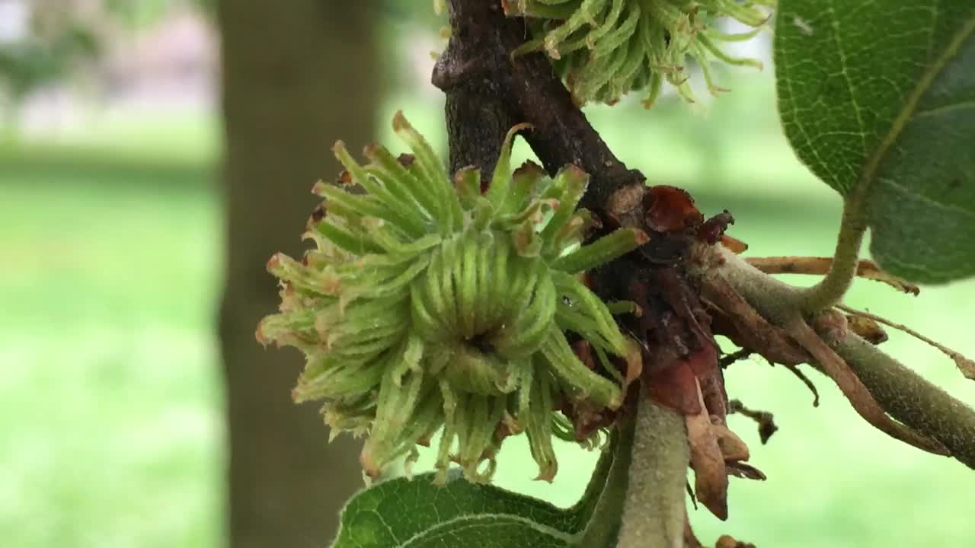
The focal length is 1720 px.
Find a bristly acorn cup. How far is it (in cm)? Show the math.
Pixel: (449, 306)
Endpoints: (271, 259), (637, 361)
Apparent span = sqrt((637 - 271)**2 + (361 - 259)**2) = 380 px
Physical span ~ 2.4 cm
Distance = focal length * physical span / apparent span = 1720 * 2.4 / 380 = 10.9 cm
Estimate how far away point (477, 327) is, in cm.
10.7
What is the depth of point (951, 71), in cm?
10.2
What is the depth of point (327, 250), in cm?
11.1
